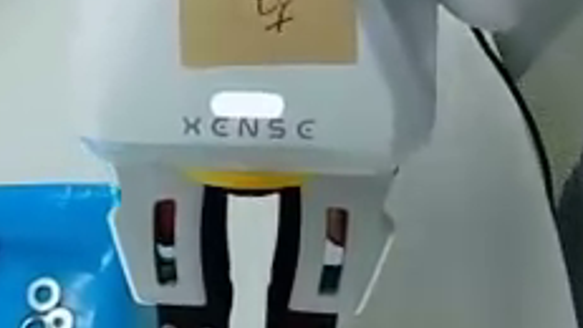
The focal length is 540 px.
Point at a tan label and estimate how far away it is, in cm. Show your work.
Position in the image: (248, 13)
Opposite edges: (180, 15), (354, 15)
Apparent size = 354 − 180 = 174 px
Physical size ≈ 2.6 cm
Depth = focal length × physical size ÷ apparent size = 540 × 2.6 ÷ 174 = 8.1 cm
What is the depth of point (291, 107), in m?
0.078
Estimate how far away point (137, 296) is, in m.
0.161
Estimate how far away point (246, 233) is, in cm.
28.9
